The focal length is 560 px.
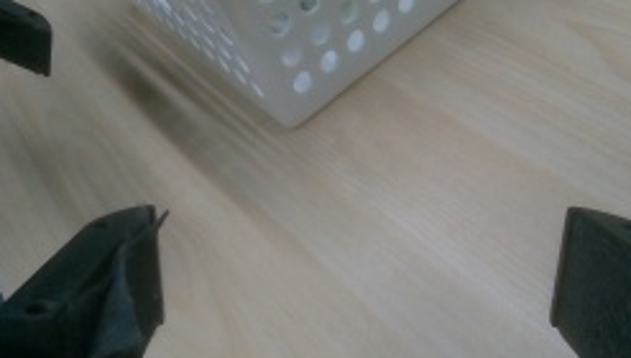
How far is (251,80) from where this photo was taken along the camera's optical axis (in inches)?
9.35

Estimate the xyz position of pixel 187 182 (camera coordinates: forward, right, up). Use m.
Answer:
(0.251, -0.058, -0.002)

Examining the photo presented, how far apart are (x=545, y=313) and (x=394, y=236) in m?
0.056

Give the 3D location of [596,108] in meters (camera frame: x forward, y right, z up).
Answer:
(0.210, 0.105, 0.026)

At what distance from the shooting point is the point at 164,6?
26.5cm

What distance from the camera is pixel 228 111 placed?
0.896ft

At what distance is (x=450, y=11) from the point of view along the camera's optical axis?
26.7 cm

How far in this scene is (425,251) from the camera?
0.637ft

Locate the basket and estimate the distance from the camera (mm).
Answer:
(379, 8), 237 mm

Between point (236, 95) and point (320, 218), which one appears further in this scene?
point (236, 95)

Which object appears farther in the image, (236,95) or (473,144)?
(236,95)

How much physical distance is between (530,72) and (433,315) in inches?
4.46

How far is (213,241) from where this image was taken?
0.226 m

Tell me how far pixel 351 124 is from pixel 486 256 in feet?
0.283

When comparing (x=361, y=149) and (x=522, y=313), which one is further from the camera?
(x=361, y=149)

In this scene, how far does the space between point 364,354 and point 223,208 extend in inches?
3.56

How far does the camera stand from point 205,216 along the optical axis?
0.773 ft

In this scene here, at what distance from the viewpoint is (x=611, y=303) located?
0.277ft
